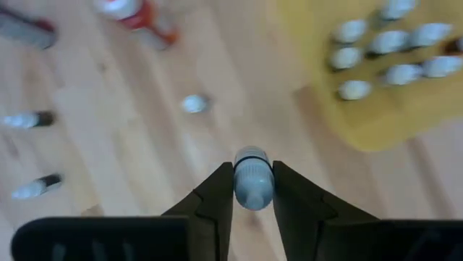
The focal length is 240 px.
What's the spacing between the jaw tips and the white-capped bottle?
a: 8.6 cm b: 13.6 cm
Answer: b
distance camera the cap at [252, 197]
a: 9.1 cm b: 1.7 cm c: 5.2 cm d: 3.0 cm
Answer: a
